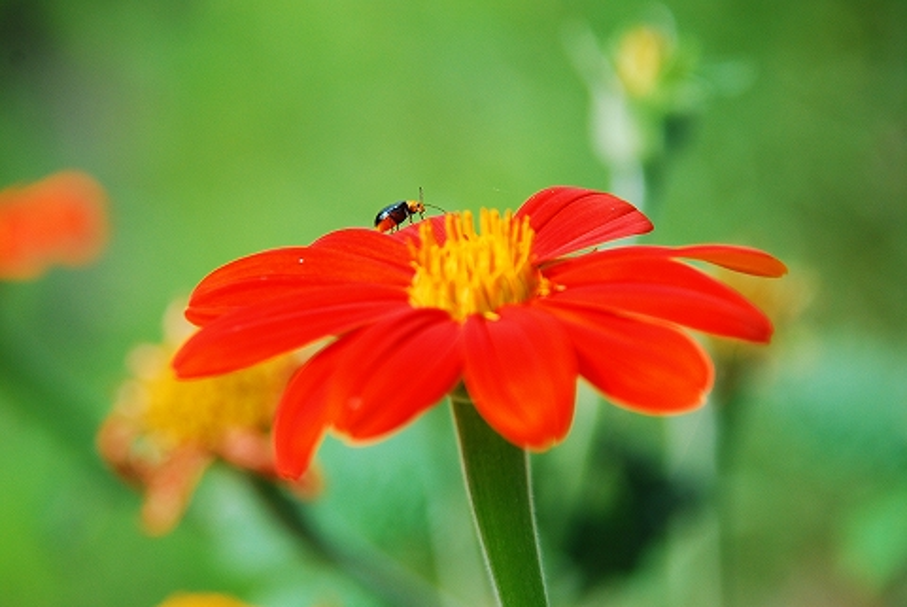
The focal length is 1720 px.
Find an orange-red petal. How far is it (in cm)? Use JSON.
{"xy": [284, 326], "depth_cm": 18.2}
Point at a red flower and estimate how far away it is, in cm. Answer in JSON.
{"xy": [475, 318], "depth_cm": 18.8}
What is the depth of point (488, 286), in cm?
19.9
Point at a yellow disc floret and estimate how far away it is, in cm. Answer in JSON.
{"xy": [475, 265], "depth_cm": 20.2}
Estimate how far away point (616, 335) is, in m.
0.18
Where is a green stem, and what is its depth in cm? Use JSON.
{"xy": [501, 507], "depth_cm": 18.5}
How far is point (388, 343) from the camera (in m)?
0.18
